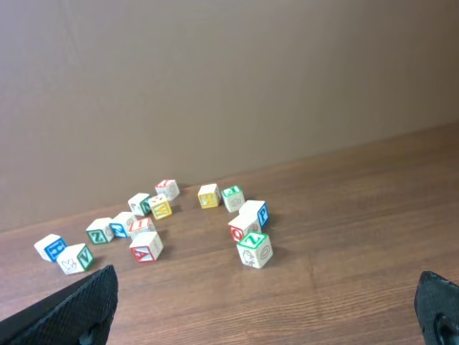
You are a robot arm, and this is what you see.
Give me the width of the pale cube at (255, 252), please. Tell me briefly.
From the image, the width of the pale cube at (255, 252) is estimated at 4.6 cm.

